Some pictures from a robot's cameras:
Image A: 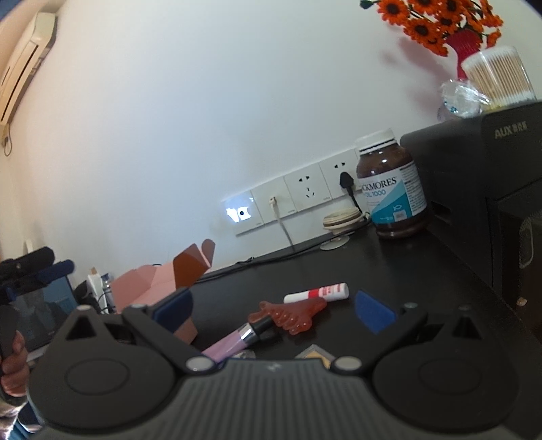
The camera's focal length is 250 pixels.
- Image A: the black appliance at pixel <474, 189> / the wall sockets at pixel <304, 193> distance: 37 cm.
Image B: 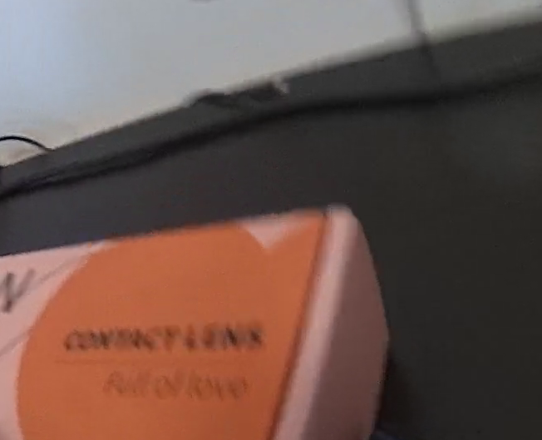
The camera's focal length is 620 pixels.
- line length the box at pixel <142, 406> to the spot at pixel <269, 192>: 18 cm.
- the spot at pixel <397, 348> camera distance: 20 cm.
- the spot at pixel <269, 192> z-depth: 30 cm.
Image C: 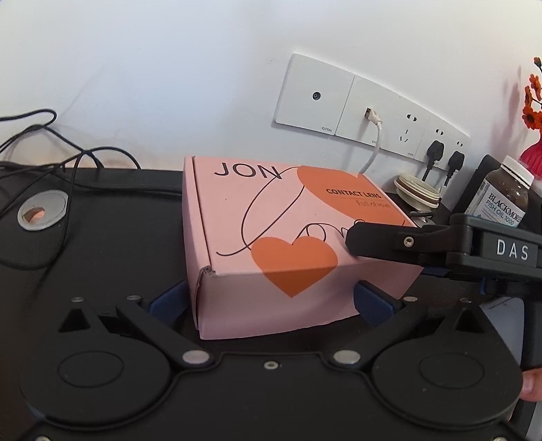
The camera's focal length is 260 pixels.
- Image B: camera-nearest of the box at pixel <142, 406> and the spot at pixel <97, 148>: The box at pixel <142, 406>.
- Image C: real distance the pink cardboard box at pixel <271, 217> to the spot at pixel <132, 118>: 22 cm.
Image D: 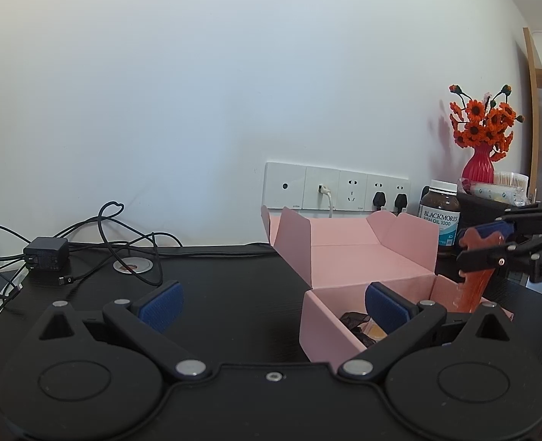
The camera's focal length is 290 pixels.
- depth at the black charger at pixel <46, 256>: 29 cm.
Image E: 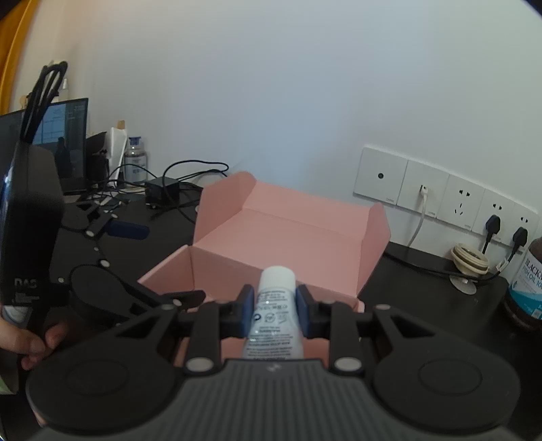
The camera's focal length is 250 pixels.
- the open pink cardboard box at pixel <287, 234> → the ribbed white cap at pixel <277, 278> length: 14 cm.
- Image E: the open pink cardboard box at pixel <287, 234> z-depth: 28 cm.
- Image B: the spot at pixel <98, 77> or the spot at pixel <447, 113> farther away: The spot at pixel <98, 77>.
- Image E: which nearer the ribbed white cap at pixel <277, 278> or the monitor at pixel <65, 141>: The ribbed white cap.
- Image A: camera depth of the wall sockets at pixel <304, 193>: 56 cm.
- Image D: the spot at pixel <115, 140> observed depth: 42 cm.
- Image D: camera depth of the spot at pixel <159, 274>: 36 cm.
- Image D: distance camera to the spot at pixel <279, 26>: 49 cm.
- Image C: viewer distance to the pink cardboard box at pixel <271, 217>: 15 cm.
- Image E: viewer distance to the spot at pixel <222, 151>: 53 cm.
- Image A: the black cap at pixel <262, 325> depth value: 26 cm.
